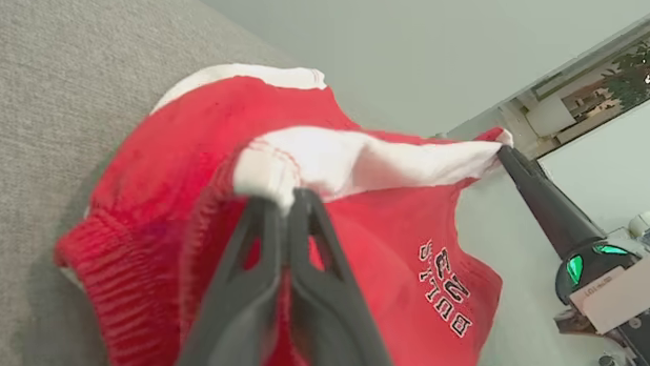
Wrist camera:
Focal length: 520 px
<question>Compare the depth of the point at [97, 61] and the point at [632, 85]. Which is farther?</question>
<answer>the point at [632, 85]</answer>
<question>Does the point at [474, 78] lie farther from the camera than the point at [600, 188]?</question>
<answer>no</answer>
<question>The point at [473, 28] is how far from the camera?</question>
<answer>about 38.3 in</answer>
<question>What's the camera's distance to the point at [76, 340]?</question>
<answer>about 5.3 in</answer>
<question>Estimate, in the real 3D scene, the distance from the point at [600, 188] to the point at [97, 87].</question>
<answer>about 169.8 in</answer>
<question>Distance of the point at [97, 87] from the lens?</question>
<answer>about 7.6 in</answer>
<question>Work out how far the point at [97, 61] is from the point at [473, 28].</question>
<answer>about 34.8 in</answer>
